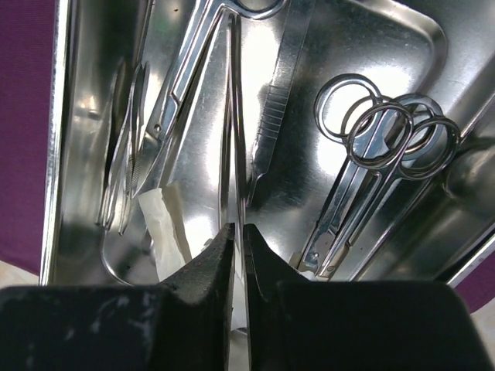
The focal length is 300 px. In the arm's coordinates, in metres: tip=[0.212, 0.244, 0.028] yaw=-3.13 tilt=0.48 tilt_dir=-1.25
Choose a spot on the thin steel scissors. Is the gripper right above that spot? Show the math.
Thin steel scissors: at (389, 166)
Spot straight below the gripper: (243, 218)
Error right in the image ≈ 0.066 m
Error up in the image ≈ 0.034 m
Image right, in the arm's axes = (cos(yaw), sin(yaw)) = (cos(-3.13), sin(-3.13)) = (-1.000, -0.012)
Image up, in the arm's axes = (-sin(yaw), cos(yaw)) = (0.012, -1.000)
Move = error right × image right + error up × image up = 0.066 × (-1.000, -0.012) + 0.034 × (0.012, -1.000) = (-0.066, -0.035) m
New position = tip + move = (0.212, 0.244) + (-0.066, -0.035) = (0.146, 0.209) m
Length of the move = √((-0.066)² + (-0.035)²) = 0.075 m
Lined up (within 0.02 m)? 0.075 ≥ 0.02, so no
